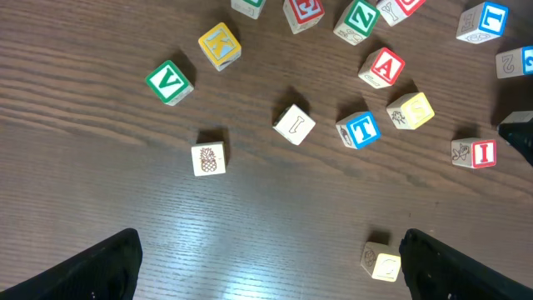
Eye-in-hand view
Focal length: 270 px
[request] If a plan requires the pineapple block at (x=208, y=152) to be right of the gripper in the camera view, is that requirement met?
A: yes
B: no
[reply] B
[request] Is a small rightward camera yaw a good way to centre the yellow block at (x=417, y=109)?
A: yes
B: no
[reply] A
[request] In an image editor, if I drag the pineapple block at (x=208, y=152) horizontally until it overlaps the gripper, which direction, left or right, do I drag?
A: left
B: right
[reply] B
